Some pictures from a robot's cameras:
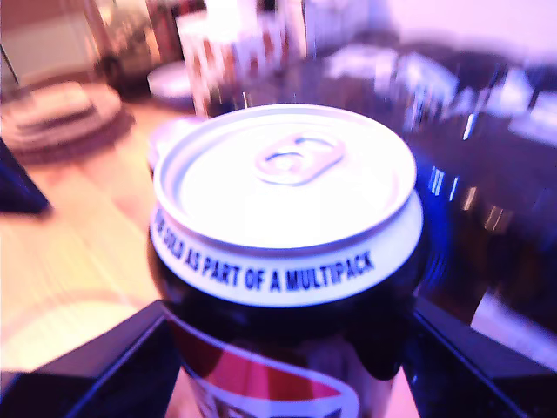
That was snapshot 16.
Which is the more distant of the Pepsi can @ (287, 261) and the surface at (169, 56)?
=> the surface at (169, 56)
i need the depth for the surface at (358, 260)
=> around 6.9 cm
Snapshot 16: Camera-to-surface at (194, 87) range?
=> around 56.3 cm
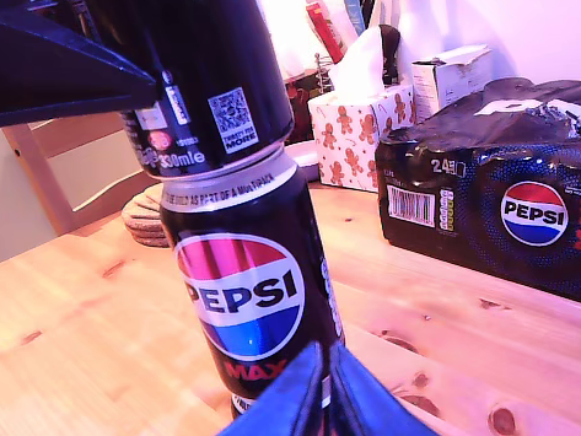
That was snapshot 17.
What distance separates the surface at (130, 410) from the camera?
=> around 45.4 cm
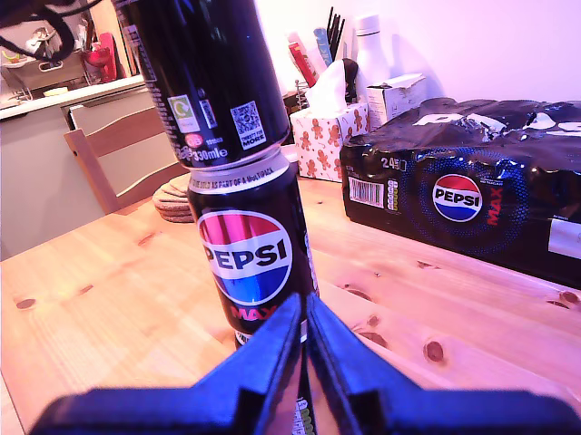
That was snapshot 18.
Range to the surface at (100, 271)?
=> around 63.4 cm
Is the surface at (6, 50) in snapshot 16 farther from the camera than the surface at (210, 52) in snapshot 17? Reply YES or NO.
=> YES
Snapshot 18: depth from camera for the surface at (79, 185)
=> around 184.9 cm
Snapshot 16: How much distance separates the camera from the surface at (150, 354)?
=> around 9.6 cm
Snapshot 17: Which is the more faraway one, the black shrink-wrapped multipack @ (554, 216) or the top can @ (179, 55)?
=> the black shrink-wrapped multipack
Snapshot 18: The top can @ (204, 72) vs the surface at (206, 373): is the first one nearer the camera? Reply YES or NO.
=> YES
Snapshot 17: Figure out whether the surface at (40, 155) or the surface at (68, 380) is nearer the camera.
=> the surface at (68, 380)
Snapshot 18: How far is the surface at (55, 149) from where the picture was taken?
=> around 176.8 cm
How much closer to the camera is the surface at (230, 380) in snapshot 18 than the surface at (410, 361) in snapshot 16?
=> 3.1 cm
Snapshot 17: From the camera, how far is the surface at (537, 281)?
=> around 47.6 cm
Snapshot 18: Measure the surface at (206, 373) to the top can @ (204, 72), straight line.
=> around 31.1 cm
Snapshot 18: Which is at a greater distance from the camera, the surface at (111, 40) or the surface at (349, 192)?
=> the surface at (111, 40)
